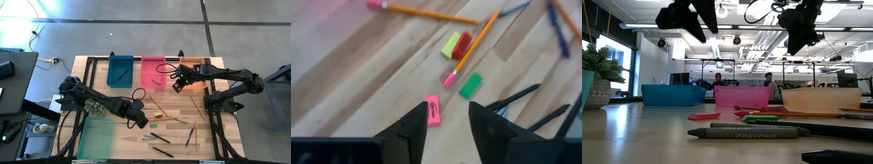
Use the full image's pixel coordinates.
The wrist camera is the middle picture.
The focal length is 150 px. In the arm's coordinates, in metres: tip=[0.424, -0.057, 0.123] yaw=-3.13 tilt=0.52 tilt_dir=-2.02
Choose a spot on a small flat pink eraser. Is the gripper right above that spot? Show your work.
Small flat pink eraser: at (432, 110)
Spot straight below the gripper: (423, 104)
Error right in the picture ≈ 0.016 m
Error up in the picture ≈ -0.009 m
Picture right, in the arm's axes = (cos(yaw), sin(yaw)) = (cos(-3.13), sin(-3.13)) = (-1.000, -0.012)
Picture up, in the arm's axes = (-sin(yaw), cos(yaw)) = (0.012, -1.000)
Move = error right × picture right + error up × picture up = 0.016 × (-1.000, -0.012) + (-0.009) × (0.012, -1.000) = (-0.016, 0.009) m
Goal = tip + move = (0.424, -0.057) + (-0.016, 0.009) = (0.408, -0.048) m
Length of the move = √((-0.016)² + 0.009²) = 0.018 m
Lined up (within 0.02 m)? 0.018 < 0.02, so yes
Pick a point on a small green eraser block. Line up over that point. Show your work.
Small green eraser block: at (470, 85)
Spot straight below the gripper: (423, 104)
Error right in the picture ≈ 0.083 m
Error up in the picture ≈ 0.033 m
Picture right, in the arm's axes = (cos(yaw), sin(yaw)) = (cos(-3.13), sin(-3.13)) = (-1.000, -0.012)
Picture up, in the arm's axes = (-sin(yaw), cos(yaw)) = (0.012, -1.000)
Move = error right × picture right + error up × picture up = 0.083 × (-1.000, -0.012) + 0.033 × (0.012, -1.000) = (-0.083, -0.034) m
Goal = tip + move = (0.424, -0.057) + (-0.083, -0.034) = (0.341, -0.091) m
Length of the move = √((-0.083)² + (-0.034)²) = 0.090 m
Lined up before moving (within 0.02 m)? 0.090 ≥ 0.02, so no
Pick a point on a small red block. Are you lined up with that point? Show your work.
Small red block: at (462, 44)
Spot straight below the gripper: (423, 104)
Error right in the picture ≈ 0.066 m
Error up in the picture ≈ 0.102 m
Picture right, in the arm's axes = (cos(yaw), sin(yaw)) = (cos(-3.13), sin(-3.13)) = (-1.000, -0.012)
Picture up, in the arm's axes = (-sin(yaw), cos(yaw)) = (0.012, -1.000)
Move = error right × picture right + error up × picture up = 0.066 × (-1.000, -0.012) + 0.102 × (0.012, -1.000) = (-0.065, -0.103) m
Goal = tip + move = (0.424, -0.057) + (-0.065, -0.103) = (0.359, -0.160) m
Length of the move = √((-0.065)² + (-0.103)²) = 0.122 m
Lined up (within 0.02 m)? 0.122 ≥ 0.02, so no
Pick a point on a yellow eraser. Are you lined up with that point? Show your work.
Yellow eraser: at (450, 44)
Spot straight below the gripper: (423, 104)
Error right in the picture ≈ 0.047 m
Error up in the picture ≈ 0.103 m
Picture right, in the arm's axes = (cos(yaw), sin(yaw)) = (cos(-3.13), sin(-3.13)) = (-1.000, -0.012)
Picture up, in the arm's axes = (-sin(yaw), cos(yaw)) = (0.012, -1.000)
Move = error right × picture right + error up × picture up = 0.047 × (-1.000, -0.012) + 0.103 × (0.012, -1.000) = (-0.046, -0.104) m
Goal = tip + move = (0.424, -0.057) + (-0.046, -0.104) = (0.378, -0.161) m
Length of the move = √((-0.046)² + (-0.104)²) = 0.114 m
Lined up (within 0.02 m)? 0.114 ≥ 0.02, so no
